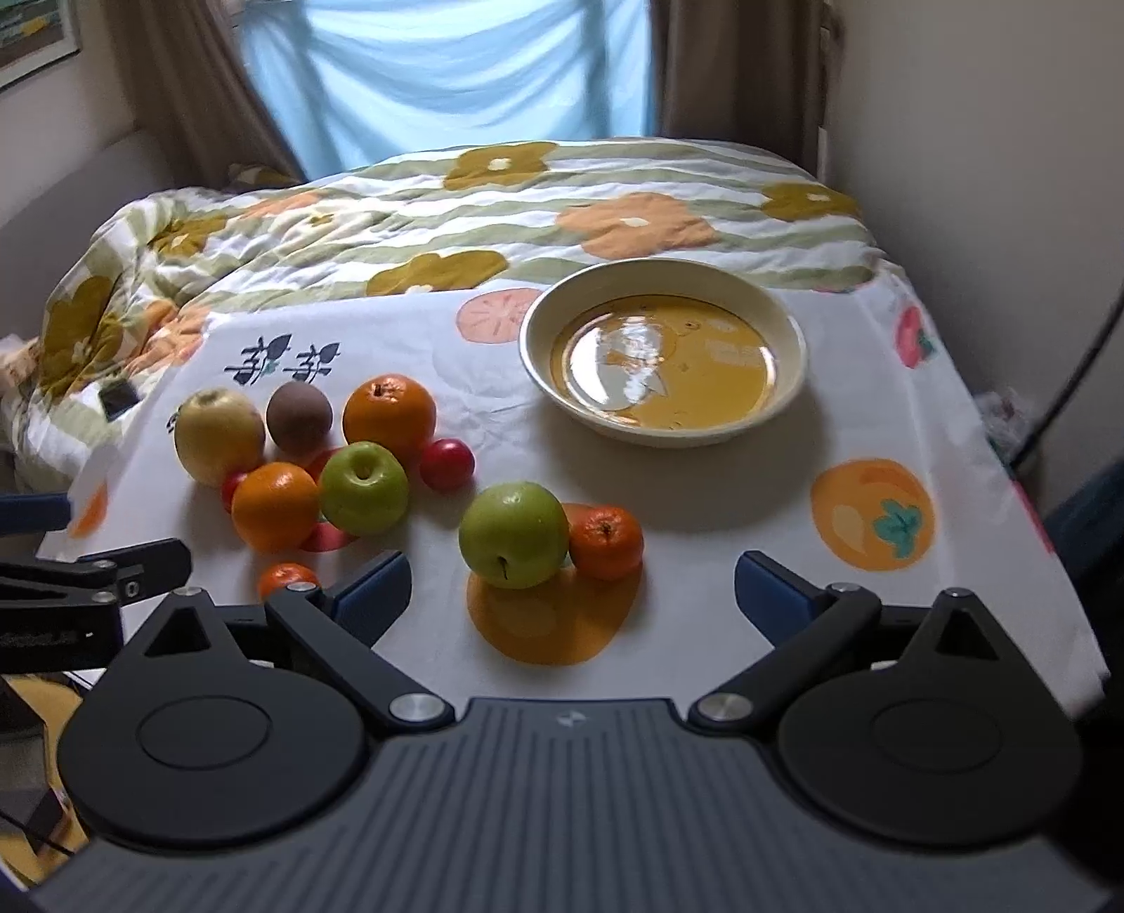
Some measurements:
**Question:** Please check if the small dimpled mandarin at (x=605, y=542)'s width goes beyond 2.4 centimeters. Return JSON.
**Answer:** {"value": true}

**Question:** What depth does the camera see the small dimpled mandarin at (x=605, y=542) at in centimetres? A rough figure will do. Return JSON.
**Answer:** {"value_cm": 25}

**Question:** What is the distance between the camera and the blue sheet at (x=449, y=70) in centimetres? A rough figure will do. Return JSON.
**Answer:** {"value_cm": 131}

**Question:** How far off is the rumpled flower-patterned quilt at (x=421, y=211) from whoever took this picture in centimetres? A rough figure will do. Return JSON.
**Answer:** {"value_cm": 105}

